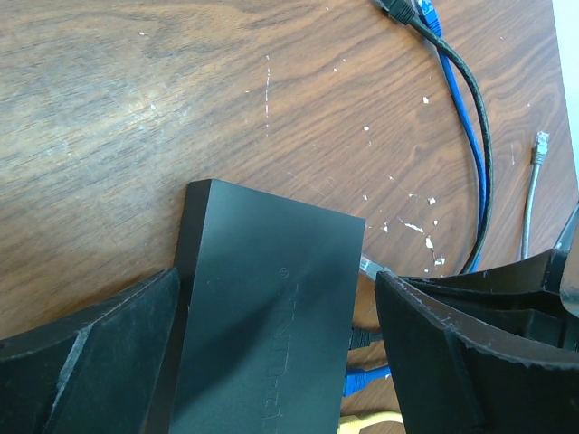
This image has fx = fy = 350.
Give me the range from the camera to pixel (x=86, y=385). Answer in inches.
3 in

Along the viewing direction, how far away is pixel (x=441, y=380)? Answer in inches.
3 in

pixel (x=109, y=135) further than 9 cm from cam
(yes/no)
yes

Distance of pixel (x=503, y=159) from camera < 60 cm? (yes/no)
yes

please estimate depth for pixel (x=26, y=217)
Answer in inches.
5 in

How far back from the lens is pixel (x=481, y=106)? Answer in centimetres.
31 cm

